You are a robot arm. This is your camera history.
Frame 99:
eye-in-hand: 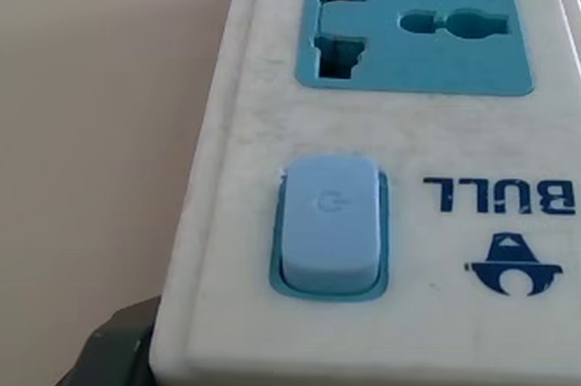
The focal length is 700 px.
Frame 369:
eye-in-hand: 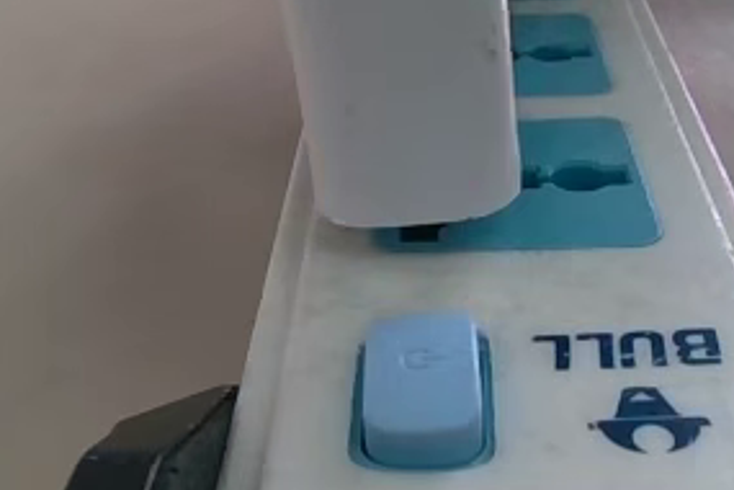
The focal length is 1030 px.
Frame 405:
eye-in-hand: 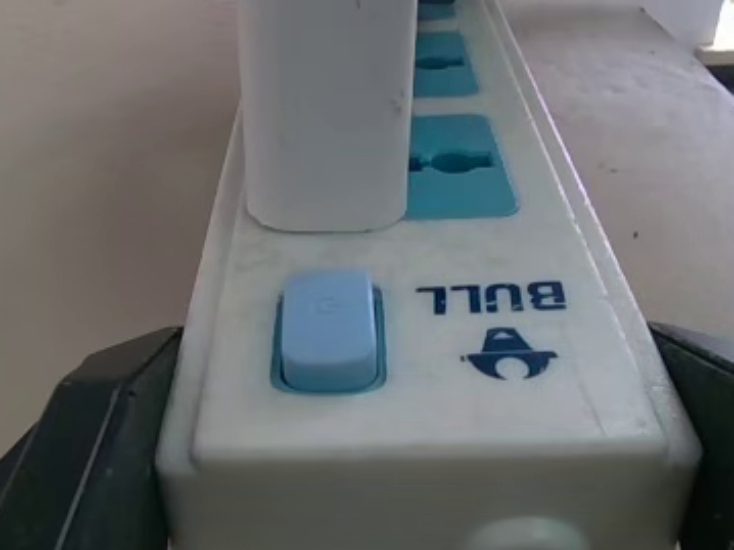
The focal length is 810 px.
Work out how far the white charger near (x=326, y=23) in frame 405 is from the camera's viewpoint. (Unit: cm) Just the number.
9.4

